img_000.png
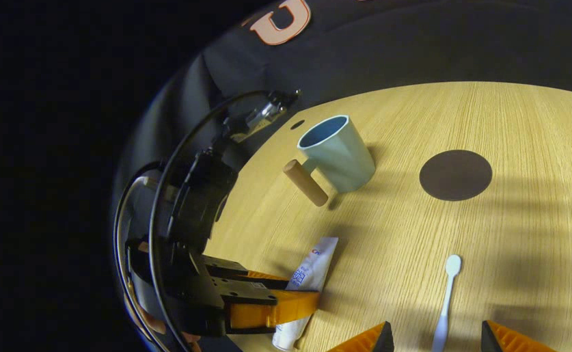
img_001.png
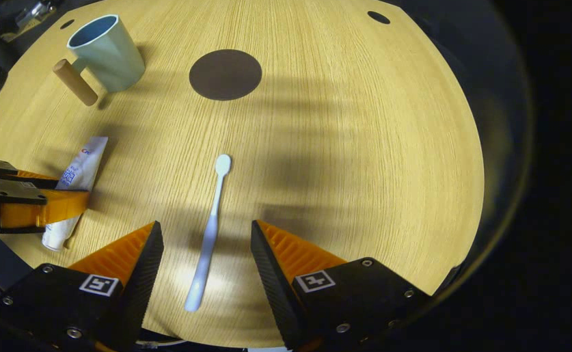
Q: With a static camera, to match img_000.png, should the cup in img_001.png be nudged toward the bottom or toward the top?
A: toward the bottom
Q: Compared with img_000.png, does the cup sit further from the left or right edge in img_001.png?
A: right
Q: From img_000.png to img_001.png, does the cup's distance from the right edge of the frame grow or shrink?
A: grow
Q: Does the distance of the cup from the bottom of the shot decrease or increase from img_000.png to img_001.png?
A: increase
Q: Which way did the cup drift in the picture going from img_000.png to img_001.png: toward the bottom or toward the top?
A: toward the top
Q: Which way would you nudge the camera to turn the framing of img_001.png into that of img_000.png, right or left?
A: left
